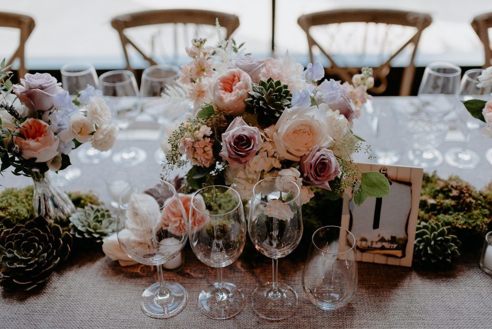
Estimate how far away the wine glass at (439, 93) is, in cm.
147.1
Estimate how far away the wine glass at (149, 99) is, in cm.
152.3
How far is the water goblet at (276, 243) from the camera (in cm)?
89.9
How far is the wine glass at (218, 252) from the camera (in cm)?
90.3
